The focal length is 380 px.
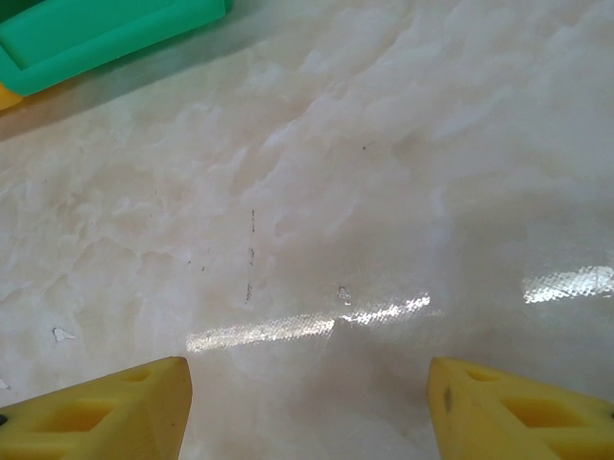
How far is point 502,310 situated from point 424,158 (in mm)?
57

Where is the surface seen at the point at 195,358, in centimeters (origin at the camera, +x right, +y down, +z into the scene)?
(-4.8, 5.3, 16.0)

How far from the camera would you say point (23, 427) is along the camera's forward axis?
0.198 feet

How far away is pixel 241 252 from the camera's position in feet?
0.520

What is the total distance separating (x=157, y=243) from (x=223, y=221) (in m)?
0.037

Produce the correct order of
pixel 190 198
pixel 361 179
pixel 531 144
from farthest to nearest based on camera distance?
pixel 190 198 → pixel 361 179 → pixel 531 144

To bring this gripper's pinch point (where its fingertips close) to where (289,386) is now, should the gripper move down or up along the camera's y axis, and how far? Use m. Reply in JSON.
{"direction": "down", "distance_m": 0.022}

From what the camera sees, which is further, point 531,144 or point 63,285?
point 63,285

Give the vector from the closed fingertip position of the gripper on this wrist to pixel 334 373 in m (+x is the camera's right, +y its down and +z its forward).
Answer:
(0.009, 0.015, 0.043)

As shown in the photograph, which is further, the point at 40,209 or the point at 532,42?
the point at 40,209

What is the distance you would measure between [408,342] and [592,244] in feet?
0.208

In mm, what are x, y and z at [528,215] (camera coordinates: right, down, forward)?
(71, -6, 120)

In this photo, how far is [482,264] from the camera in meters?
0.123

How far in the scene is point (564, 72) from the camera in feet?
0.398

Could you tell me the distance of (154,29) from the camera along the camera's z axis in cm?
15.3

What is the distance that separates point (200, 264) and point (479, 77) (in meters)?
0.131

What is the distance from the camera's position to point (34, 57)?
169 millimetres

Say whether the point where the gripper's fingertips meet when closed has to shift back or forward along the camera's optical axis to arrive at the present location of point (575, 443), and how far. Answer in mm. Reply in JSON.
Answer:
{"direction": "back", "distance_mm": 36}

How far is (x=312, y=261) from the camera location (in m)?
0.146

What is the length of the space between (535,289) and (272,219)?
96 mm

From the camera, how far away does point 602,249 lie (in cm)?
11.1

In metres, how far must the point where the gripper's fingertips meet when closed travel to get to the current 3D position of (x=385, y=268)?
0.055

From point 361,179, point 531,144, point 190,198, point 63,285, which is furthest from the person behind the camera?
point 63,285

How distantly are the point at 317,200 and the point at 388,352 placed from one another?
62 mm

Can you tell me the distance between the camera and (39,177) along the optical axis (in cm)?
21.7

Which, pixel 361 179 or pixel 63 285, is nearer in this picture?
pixel 361 179

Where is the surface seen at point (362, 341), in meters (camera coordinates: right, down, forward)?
(0.020, 0.038, 0.134)
